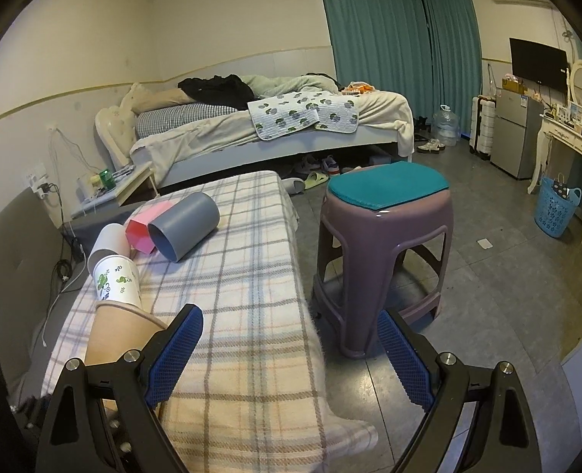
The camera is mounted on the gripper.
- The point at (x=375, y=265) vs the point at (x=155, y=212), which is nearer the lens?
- The point at (x=155, y=212)
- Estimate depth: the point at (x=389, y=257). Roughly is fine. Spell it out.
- Forty-seven centimetres
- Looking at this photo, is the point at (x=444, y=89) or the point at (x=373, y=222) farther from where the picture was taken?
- The point at (x=444, y=89)
